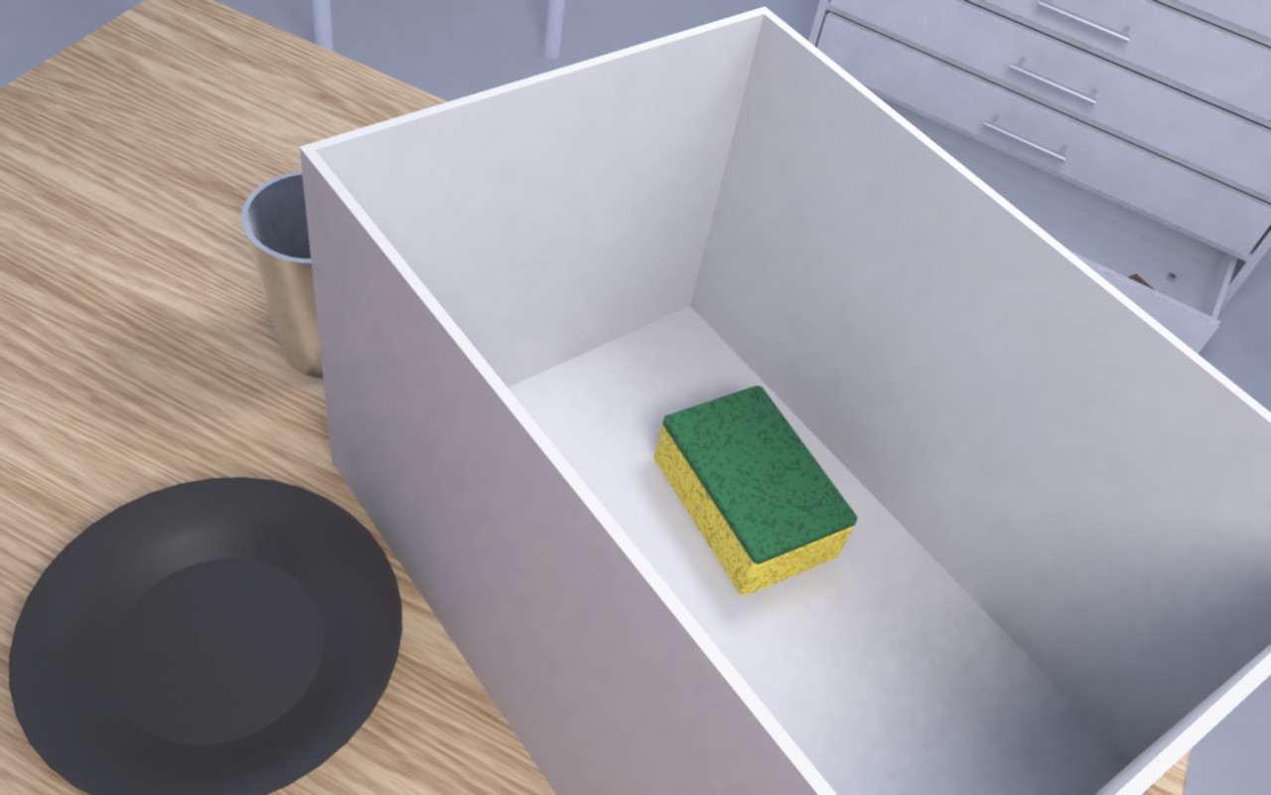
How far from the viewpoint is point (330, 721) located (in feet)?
1.739

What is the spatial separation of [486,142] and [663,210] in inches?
6.07

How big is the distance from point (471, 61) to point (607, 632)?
5.516ft

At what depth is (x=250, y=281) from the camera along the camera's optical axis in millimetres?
720

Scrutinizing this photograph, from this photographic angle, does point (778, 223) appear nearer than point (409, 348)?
No

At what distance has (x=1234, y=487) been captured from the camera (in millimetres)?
476

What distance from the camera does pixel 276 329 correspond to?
659 mm

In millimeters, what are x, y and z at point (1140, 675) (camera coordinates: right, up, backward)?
(247, -136, -560)

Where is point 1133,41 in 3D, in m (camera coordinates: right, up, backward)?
(0.691, 0.494, -1.588)

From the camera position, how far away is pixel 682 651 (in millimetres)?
364

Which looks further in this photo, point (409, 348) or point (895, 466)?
point (895, 466)

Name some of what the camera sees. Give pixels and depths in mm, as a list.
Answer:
- sponge [753, 489]: 618 mm

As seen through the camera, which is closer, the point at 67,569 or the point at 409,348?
the point at 409,348

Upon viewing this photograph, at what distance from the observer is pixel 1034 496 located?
571 millimetres

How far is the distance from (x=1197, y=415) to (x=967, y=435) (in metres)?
0.132

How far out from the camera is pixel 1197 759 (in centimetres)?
128.3

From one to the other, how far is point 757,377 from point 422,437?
0.288 meters

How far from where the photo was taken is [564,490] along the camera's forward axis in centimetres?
39.0
